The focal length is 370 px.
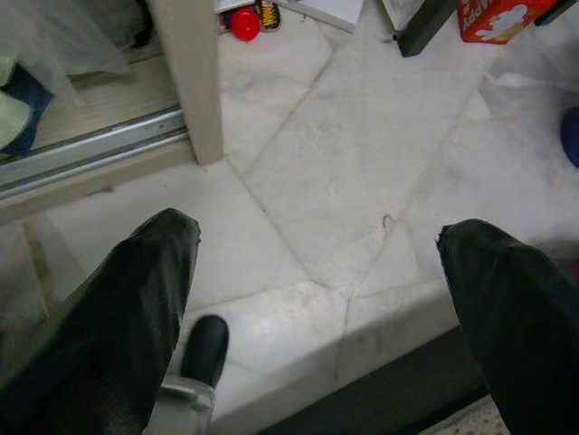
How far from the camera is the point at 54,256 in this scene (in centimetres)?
61.6

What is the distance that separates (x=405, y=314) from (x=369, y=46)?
0.543m

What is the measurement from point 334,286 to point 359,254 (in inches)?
3.12

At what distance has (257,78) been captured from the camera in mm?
716

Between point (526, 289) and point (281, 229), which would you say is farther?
point (281, 229)

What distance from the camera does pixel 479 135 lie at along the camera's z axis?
78.7cm

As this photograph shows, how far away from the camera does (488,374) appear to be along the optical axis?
0.081m

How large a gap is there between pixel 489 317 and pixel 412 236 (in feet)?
2.174

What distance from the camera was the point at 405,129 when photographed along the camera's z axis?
75.7 cm

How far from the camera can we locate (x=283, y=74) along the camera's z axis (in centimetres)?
72.6

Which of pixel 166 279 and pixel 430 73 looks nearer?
pixel 166 279

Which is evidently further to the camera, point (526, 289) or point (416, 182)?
point (416, 182)

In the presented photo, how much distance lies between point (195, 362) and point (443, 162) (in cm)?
60.2

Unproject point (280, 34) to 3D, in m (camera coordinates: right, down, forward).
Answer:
(-0.018, -0.352, 0.735)

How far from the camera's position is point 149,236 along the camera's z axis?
0.264ft

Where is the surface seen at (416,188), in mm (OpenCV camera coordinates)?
(254, -46, 741)

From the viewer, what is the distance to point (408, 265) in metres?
0.700
